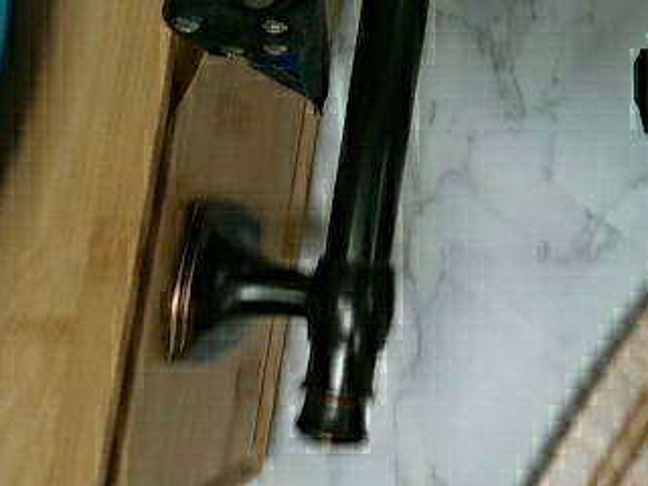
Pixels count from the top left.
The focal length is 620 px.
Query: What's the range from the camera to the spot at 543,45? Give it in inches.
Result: 10.5 inches.
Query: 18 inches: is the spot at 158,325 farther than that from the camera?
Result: No.
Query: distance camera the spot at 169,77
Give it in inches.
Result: 6.8 inches.
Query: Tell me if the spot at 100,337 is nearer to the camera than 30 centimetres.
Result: Yes.
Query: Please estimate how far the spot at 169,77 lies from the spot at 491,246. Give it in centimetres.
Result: 15.7 centimetres.
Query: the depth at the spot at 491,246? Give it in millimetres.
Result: 269 millimetres.
